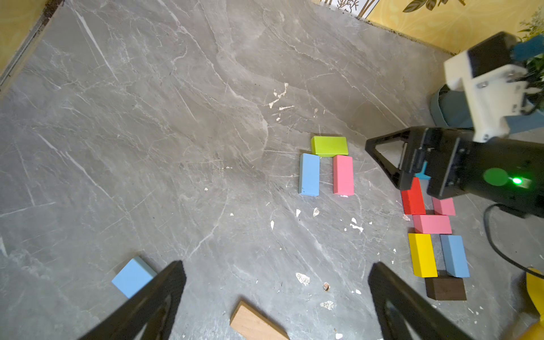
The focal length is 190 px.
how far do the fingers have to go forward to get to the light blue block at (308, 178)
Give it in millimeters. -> 190 mm
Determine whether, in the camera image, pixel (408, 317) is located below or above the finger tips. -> below
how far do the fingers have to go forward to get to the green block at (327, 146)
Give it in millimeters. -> 232 mm
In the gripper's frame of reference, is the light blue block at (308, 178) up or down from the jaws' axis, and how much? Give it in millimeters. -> 62 mm down
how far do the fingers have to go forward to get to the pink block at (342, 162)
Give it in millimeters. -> 220 mm
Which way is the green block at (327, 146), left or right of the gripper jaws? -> right
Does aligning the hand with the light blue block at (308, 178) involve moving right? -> yes
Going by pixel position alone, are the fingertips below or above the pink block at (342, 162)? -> below
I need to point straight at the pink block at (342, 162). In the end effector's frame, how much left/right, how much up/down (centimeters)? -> 11.5 cm right, then 5.0 cm down
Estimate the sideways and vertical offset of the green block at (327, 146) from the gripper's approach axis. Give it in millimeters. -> 90 mm right, then 29 mm down
